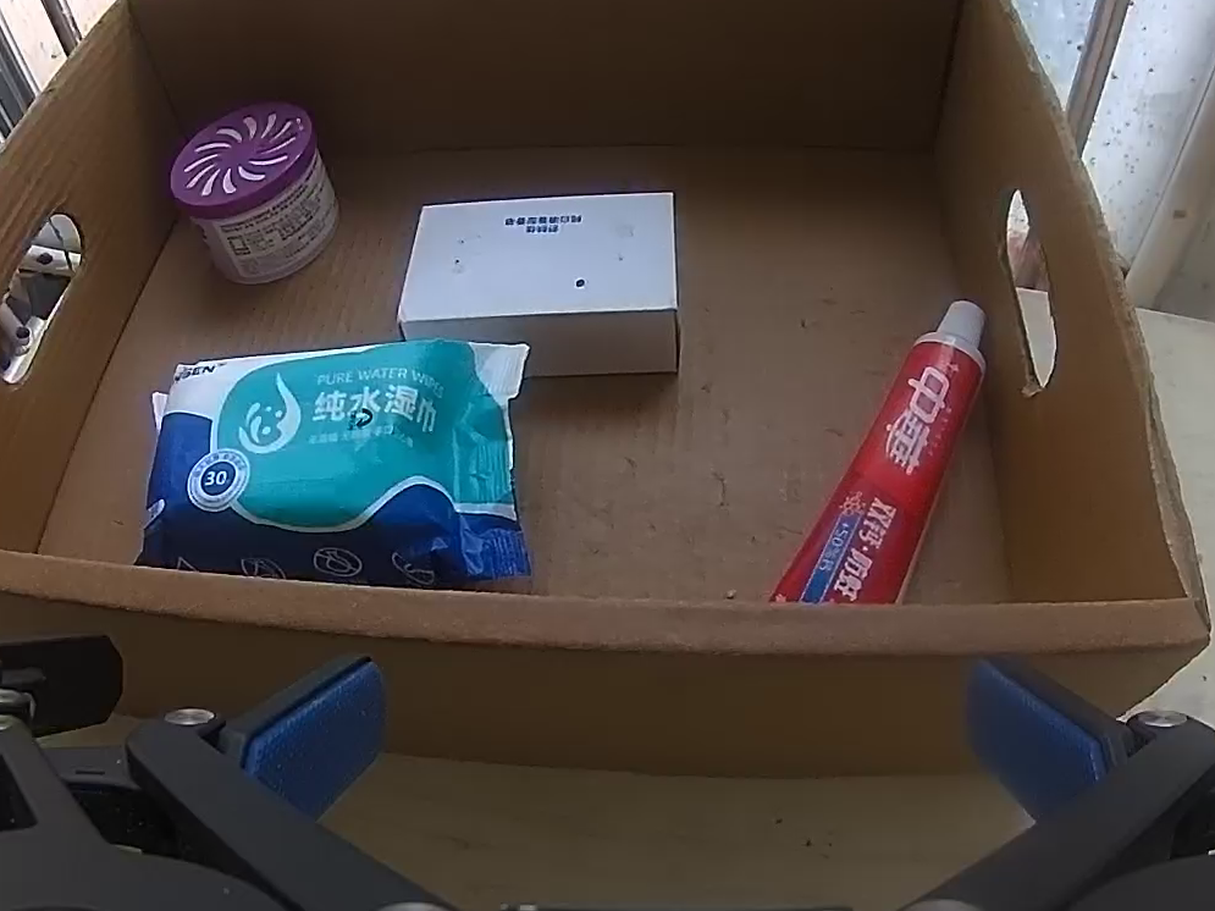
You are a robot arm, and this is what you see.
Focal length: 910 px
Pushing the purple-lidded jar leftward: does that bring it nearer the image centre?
No
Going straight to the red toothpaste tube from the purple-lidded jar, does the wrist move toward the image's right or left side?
Right
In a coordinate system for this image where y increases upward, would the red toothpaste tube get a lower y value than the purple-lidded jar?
Yes
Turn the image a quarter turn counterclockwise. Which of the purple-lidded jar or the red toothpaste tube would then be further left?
The purple-lidded jar
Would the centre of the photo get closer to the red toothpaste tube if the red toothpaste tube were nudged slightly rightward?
No
